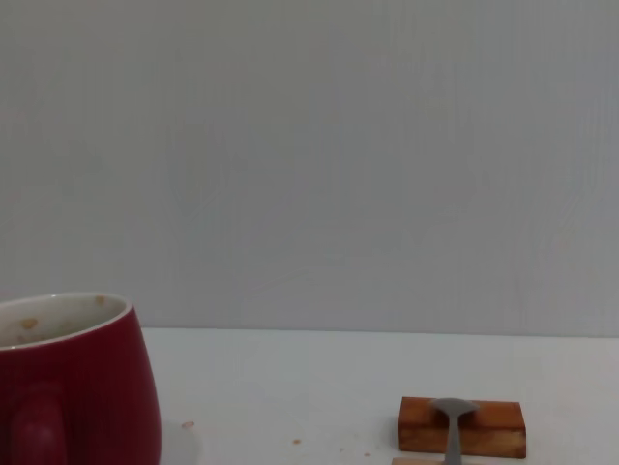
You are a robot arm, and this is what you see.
Operator: How much distance separates the camera from pixel x=315, y=348?
A) 130.7 cm
B) 63.4 cm
C) 91.0 cm
D) 44.1 cm
Robot: D
Operator: Which of pixel x=326, y=400 and pixel x=67, y=273 is the camera farther from?
A) pixel x=326, y=400
B) pixel x=67, y=273
Robot: B
Operator: How far away from the viewer does pixel x=93, y=154 sit?
A) 76.9 cm
B) 48.0 cm
Robot: B
Operator: From the camera, how far is pixel x=158, y=201?
A) 119.1 cm
B) 47.9 cm
C) 75.6 cm
Robot: B
Operator: How far away from the viewer does pixel x=589, y=18 sit?
A) 39.6 cm
B) 22.3 cm
Robot: A
